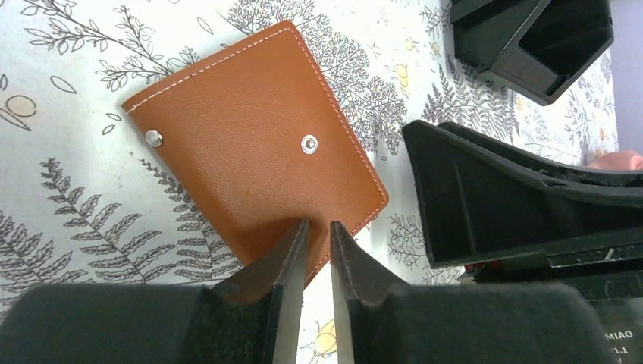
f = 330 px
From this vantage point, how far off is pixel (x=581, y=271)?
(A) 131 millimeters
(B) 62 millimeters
(A) 131 millimeters

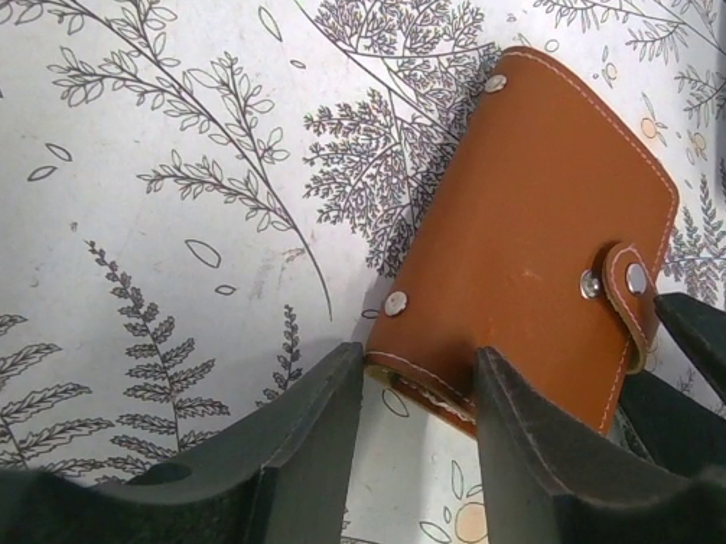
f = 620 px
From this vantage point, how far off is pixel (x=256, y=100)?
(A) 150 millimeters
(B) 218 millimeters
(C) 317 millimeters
(A) 150 millimeters

